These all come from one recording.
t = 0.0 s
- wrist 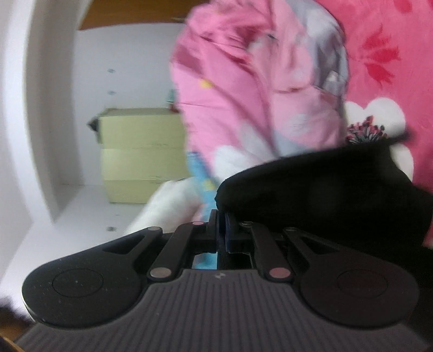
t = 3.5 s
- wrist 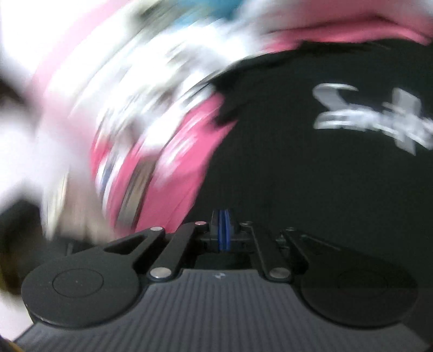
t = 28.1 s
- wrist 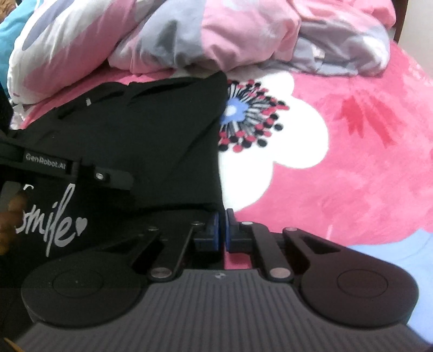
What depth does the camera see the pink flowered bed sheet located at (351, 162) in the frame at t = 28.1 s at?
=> about 0.6 feet
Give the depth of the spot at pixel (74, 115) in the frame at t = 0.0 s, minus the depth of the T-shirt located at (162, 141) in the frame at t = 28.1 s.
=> 5.7 feet
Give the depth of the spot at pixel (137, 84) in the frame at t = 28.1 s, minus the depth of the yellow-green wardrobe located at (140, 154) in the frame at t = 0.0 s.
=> -5.2 feet
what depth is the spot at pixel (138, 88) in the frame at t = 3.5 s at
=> about 1.5 feet
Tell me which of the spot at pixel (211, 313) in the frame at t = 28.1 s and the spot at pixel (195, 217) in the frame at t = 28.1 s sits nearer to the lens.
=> the spot at pixel (211, 313) in the frame at t = 28.1 s
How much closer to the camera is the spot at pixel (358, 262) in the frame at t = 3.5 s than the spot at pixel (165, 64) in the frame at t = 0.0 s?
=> 6.2 feet
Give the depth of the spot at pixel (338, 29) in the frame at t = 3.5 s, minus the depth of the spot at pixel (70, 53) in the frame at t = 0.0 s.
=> -4.1 feet
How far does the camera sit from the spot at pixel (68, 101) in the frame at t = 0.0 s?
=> about 5.9 feet
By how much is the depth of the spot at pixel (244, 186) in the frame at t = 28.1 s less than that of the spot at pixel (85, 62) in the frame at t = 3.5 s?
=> 1.8 feet
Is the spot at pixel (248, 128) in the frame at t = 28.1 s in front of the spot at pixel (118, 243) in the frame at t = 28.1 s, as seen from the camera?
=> nope
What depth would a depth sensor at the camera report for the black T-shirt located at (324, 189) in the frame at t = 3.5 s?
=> about 0.6 feet
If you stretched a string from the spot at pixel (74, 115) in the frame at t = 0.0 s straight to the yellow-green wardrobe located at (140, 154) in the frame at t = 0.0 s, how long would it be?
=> about 3.6 feet
